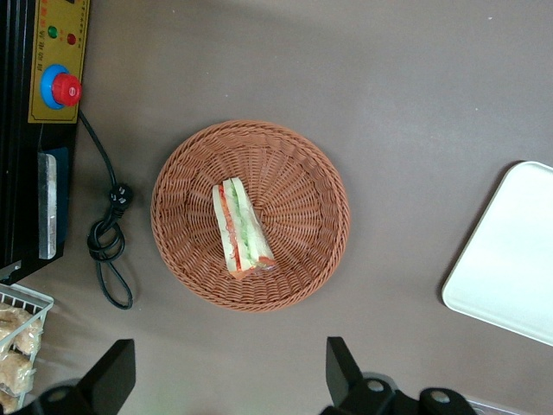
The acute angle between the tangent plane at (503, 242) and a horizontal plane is 0 deg.
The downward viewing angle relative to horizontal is 76 deg.
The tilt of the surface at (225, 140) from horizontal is 58 deg.
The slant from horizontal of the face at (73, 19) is 88 deg.
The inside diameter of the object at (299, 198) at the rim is 27.3 cm.
